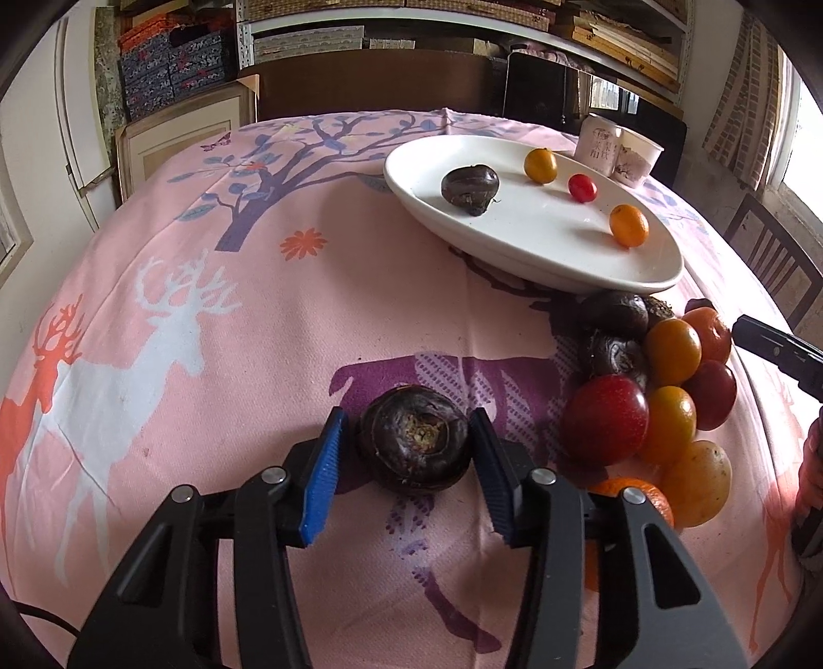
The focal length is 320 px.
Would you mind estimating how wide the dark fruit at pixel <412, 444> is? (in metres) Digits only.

0.039

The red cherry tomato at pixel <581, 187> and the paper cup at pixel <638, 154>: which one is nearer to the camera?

red cherry tomato

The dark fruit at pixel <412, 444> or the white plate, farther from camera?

white plate

